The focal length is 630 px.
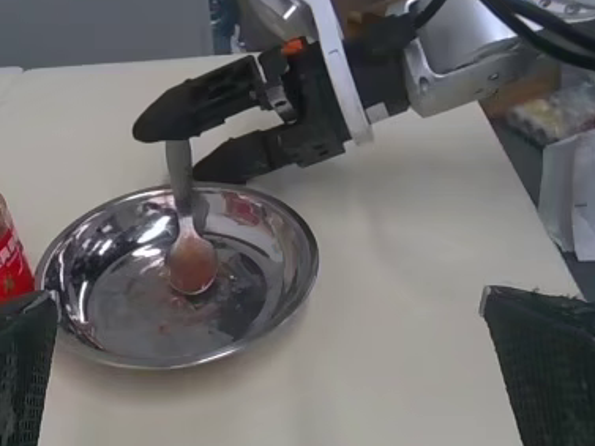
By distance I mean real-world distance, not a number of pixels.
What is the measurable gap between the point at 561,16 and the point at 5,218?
10.99 inches

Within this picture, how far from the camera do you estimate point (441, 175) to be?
41.2 cm

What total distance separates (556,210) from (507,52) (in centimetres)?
113.2

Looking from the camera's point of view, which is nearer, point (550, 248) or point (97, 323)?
point (97, 323)

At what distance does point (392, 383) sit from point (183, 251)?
0.429 feet

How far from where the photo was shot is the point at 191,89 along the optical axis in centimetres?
33.7

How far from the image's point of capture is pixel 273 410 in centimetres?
26.8

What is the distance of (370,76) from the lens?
0.339m

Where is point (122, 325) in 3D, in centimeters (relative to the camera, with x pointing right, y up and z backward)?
(-8.8, -5.2, -30.4)

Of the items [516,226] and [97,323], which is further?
[516,226]

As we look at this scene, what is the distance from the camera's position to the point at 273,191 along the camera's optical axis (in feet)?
1.322

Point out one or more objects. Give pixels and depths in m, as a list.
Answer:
- jam (191, 268): 0.330 m
- spoon (185, 210): 0.359 m

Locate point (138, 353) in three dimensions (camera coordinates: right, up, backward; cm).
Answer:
(-7.4, -6.2, -28.4)

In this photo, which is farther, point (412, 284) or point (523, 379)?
point (412, 284)

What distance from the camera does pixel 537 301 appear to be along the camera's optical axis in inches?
3.59

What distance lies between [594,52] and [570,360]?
0.871 ft

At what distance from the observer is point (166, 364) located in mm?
267

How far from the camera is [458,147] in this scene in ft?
1.447
